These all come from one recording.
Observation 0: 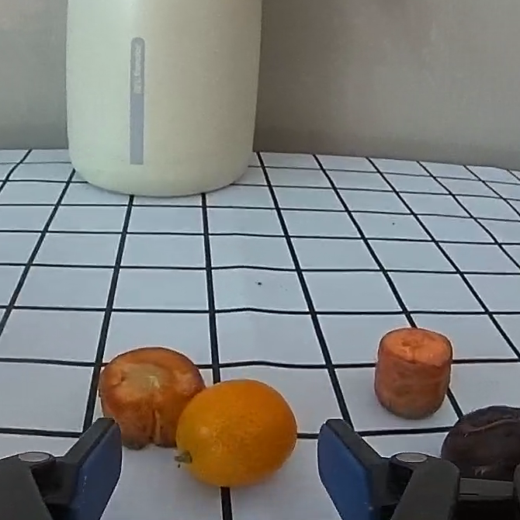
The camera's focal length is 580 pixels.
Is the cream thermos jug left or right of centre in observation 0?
left
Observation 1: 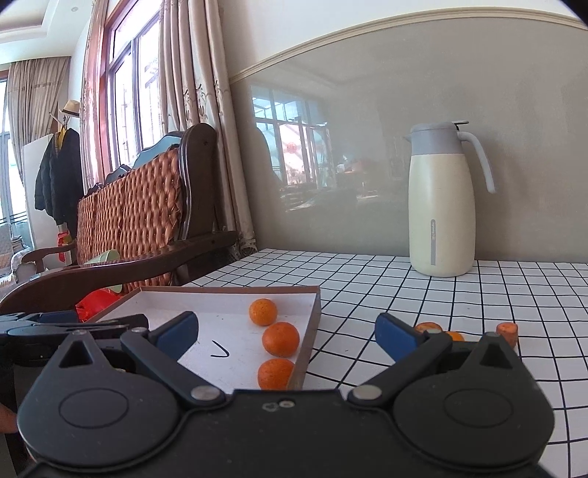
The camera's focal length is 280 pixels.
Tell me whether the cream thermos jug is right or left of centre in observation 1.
right
